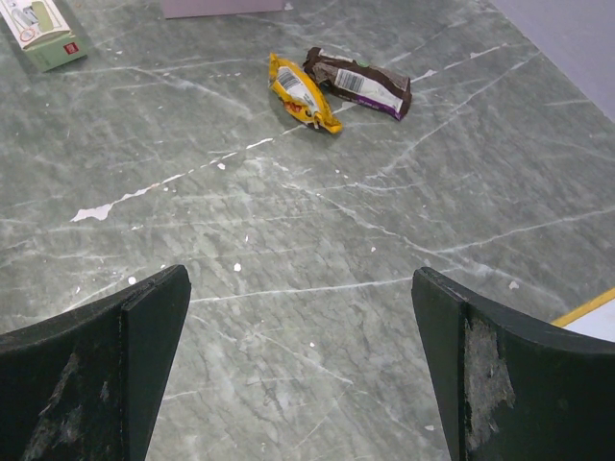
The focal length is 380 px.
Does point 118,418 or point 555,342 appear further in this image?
point 118,418

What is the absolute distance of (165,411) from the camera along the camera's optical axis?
0.988 feet

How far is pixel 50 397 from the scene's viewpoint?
0.069 meters

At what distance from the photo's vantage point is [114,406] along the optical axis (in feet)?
0.302

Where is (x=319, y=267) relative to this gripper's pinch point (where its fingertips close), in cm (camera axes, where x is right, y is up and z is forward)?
(0.8, -2.1, 20.9)

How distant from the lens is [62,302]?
1.078ft

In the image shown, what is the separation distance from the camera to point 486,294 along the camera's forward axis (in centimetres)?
36.0

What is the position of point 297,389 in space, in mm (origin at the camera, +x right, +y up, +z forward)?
(-15, -135, 315)

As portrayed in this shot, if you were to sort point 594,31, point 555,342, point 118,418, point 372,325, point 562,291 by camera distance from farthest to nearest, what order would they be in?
point 594,31, point 562,291, point 372,325, point 118,418, point 555,342

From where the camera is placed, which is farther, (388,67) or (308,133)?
(388,67)

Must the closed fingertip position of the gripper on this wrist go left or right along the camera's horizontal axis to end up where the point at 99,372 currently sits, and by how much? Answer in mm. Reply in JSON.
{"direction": "left", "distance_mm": 46}

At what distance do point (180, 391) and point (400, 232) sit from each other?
24.5 centimetres

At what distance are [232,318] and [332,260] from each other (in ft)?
0.350

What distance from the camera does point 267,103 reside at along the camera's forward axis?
432mm

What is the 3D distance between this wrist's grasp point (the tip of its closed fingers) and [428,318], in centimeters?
4.9

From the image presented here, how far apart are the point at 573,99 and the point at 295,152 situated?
0.361 meters

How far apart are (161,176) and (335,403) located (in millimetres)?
274

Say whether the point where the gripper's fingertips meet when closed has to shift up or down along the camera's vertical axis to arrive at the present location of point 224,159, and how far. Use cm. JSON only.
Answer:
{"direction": "up", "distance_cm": 8.8}

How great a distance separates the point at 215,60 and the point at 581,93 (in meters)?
0.461

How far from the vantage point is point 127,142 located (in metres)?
0.398

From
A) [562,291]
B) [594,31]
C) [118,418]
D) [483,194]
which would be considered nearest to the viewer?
[118,418]

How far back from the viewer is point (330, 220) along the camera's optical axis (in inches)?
14.93

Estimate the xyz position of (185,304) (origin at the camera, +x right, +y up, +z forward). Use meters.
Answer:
(-0.050, -0.030, 0.146)

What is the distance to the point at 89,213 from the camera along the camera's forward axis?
363 mm

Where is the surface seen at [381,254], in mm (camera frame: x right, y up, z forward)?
(65, -27, 369)

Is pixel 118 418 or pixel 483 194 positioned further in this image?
pixel 483 194
